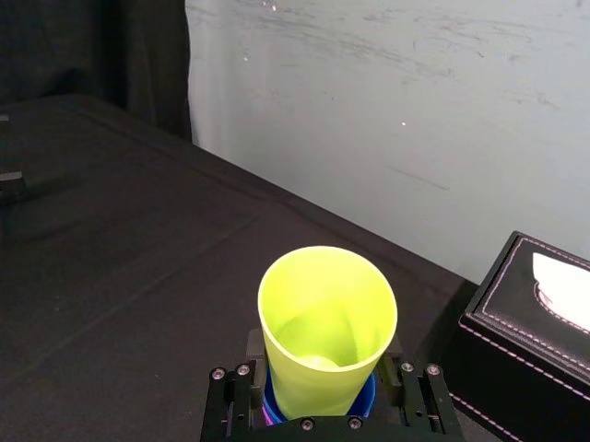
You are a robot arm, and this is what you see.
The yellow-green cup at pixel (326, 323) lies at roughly 19 centimetres from the camera.
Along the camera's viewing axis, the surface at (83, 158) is 55 centimetres out.
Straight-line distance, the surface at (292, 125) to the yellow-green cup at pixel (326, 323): 68 centimetres.
